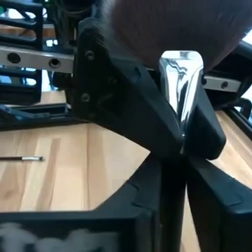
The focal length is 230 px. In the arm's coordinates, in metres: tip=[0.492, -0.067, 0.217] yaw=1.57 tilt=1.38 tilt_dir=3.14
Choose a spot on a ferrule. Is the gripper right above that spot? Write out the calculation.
Ferrule: at (182, 91)
Going straight down, the gripper lands at: (177, 162)
Offset right in the image: about 0.001 m
Offset up in the image: about 0.013 m
Image right, in the arm's axes = (cos(yaw), sin(yaw)) = (cos(1.57), sin(1.57)) = (0.001, 1.000)
Image up, in the arm's axes = (-sin(yaw), cos(yaw)) = (-1.000, 0.001)
Move = offset right * image right + offset up * image up = 0.001 * (0.001, 1.000) + 0.013 * (-1.000, 0.001) = (-0.013, 0.001) m
New position = tip + move = (0.492, -0.067) + (-0.013, 0.001) = (0.479, -0.066) m
Length of the move = sqrt((-0.013)^2 + 0.001^2) = 0.013 m
Lined up (within 0.02 m)? 0.013 < 0.02, so yes
